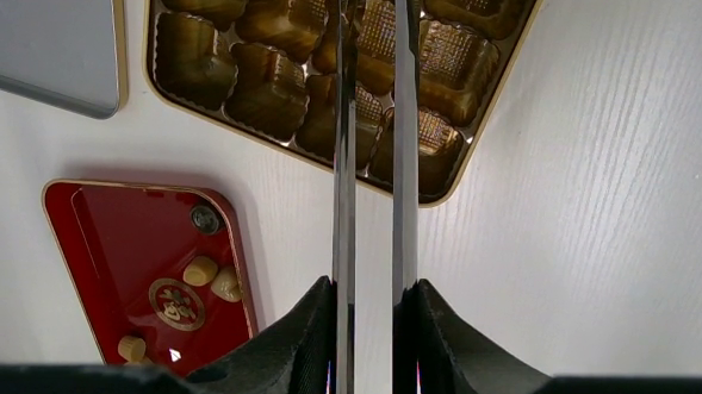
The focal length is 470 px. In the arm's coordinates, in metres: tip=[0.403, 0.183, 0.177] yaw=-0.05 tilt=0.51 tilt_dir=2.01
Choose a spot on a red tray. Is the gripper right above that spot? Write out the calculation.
Red tray: pixel (128, 237)
Spot straight below the gripper: (434, 173)
Offset right in the image ≈ -0.254 m
Offset up in the image ≈ -0.087 m
Image right, in the arm's axes = (cos(yaw), sin(yaw)) = (cos(-0.05), sin(-0.05)) = (0.999, -0.050)
Image up, in the arm's axes = (-sin(yaw), cos(yaw)) = (0.050, 0.999)
Move = offset right × image right + offset up × image up = -0.254 × (0.999, -0.050) + (-0.087) × (0.050, 0.999) = (-0.258, -0.074) m
New position = tip + move = (0.403, 0.183) + (-0.258, -0.074) = (0.145, 0.109) m
Distance to move = √((-0.258)² + (-0.074)²) = 0.268 m
Lined up (within 0.02 m)? 0.268 ≥ 0.02, so no
